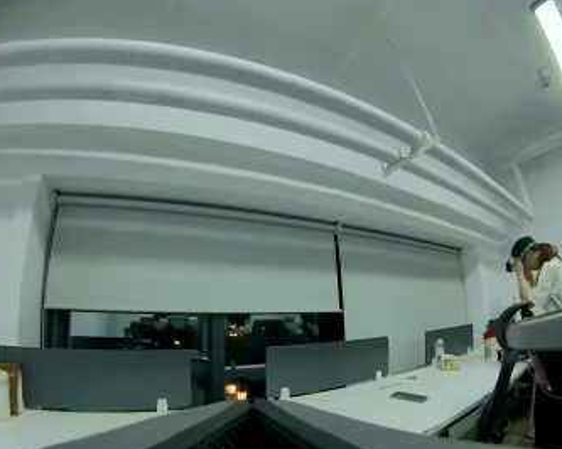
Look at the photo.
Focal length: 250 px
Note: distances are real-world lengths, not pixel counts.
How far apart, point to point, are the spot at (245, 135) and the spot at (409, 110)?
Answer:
1.96 m
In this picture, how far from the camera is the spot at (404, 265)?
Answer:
The depth is 2.06 m.
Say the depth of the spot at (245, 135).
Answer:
Somewhere near 1.36 m.
